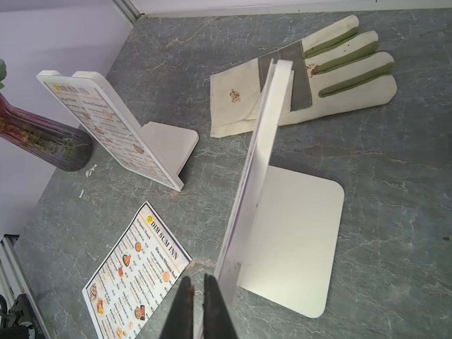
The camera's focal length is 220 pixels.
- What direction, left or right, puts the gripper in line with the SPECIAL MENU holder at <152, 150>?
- Left
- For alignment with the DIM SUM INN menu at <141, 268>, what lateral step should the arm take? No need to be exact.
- Left 93mm
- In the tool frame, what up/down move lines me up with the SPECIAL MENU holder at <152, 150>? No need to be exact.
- Down 34mm
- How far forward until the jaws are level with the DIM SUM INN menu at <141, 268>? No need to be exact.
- 201mm
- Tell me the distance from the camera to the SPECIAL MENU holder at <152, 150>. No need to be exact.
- 308mm
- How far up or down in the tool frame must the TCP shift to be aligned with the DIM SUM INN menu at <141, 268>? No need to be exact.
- Down 228mm
